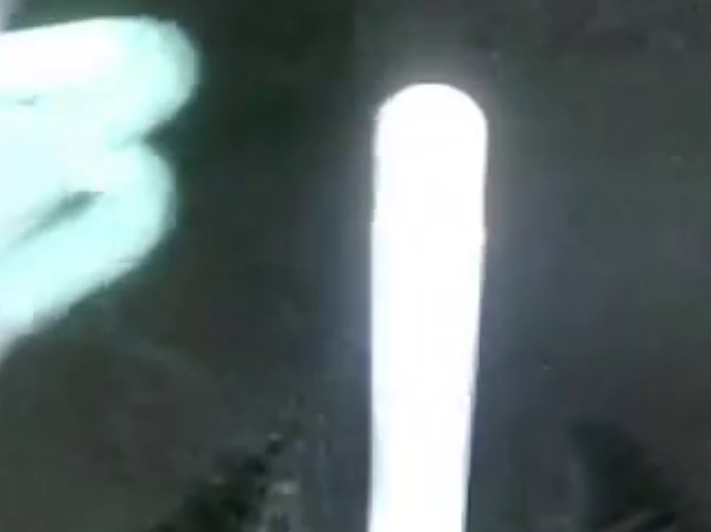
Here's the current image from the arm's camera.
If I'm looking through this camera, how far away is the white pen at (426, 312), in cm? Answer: 11.4 cm
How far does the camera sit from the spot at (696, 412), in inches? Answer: 5.1 in
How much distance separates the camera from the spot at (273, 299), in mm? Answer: 129 mm
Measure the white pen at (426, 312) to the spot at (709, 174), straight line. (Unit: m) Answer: 0.038 m
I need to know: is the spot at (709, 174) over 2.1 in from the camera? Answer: yes
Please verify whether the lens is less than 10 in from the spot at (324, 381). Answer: yes
